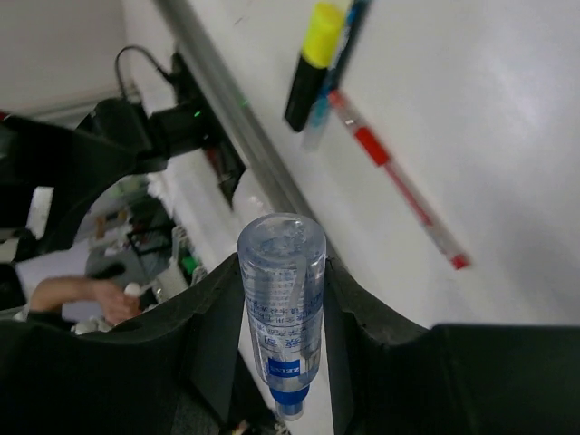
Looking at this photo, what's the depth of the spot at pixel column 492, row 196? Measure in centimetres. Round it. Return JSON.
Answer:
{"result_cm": 19}
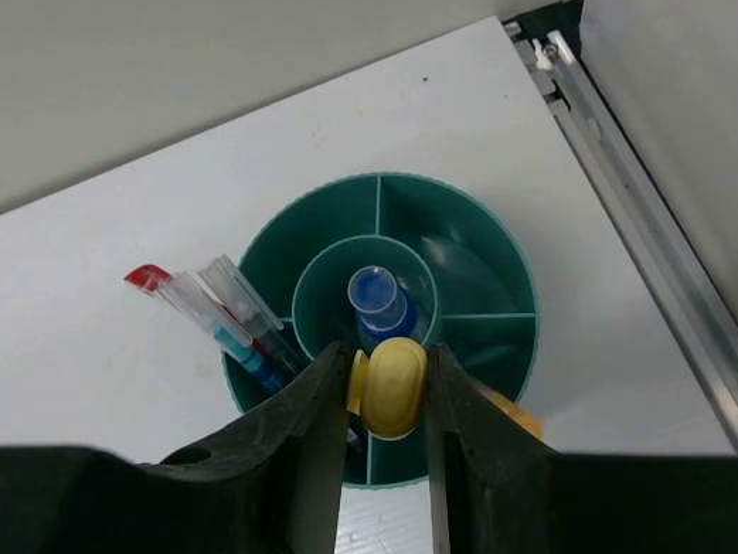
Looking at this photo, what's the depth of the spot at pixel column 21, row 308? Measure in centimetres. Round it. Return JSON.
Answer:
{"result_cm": 41}
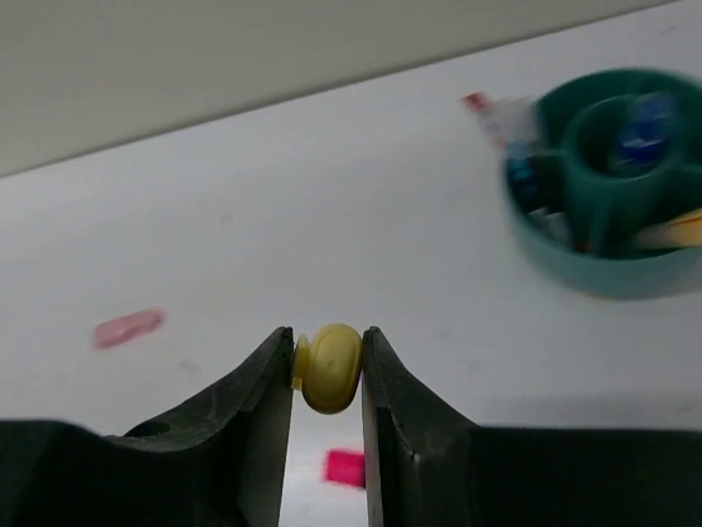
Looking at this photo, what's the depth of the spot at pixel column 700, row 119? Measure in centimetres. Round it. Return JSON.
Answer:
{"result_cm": 35}
